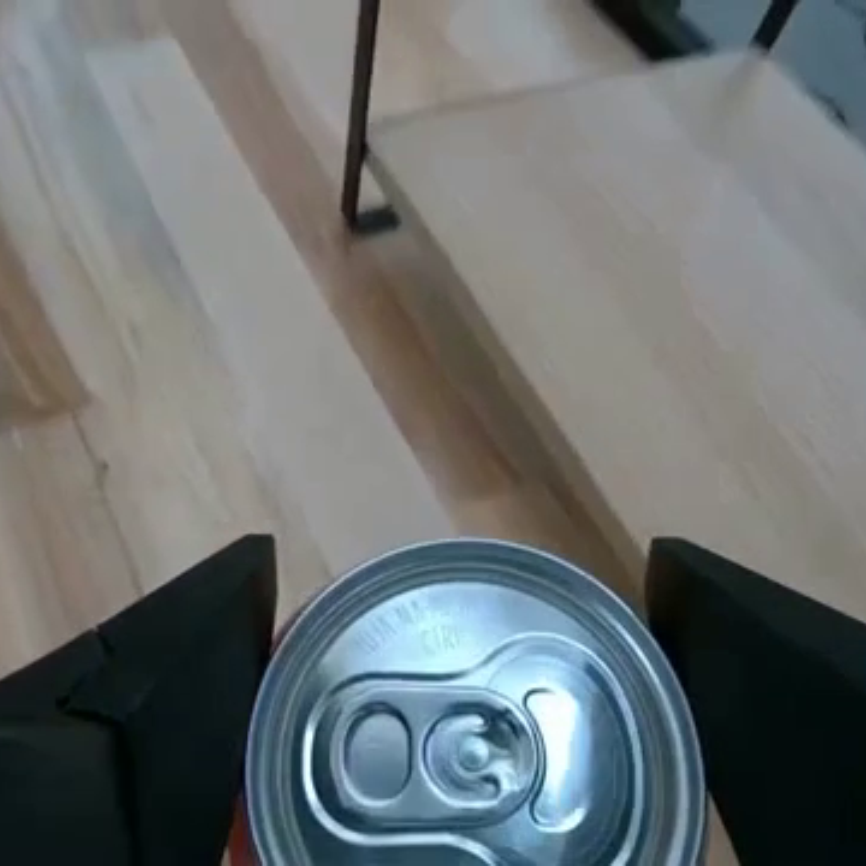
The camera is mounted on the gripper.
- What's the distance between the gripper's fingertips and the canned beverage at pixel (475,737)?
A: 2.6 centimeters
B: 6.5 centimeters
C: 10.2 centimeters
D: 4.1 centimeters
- A: 2.6 centimeters
